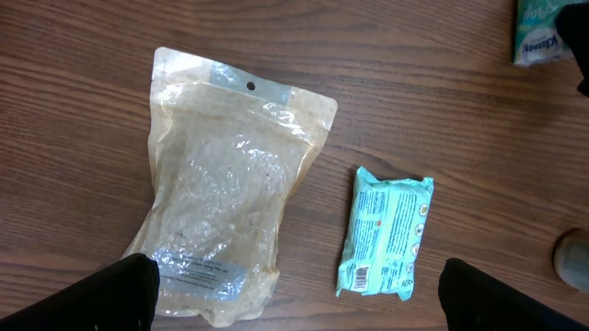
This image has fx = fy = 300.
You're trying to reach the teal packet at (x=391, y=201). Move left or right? Right.
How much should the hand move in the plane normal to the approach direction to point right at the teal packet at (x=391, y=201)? Right by 0.09m; down by 0.08m.
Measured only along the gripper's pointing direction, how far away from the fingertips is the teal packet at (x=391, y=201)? 0.16m.
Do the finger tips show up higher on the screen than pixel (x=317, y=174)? No.
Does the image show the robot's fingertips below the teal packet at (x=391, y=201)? Yes.
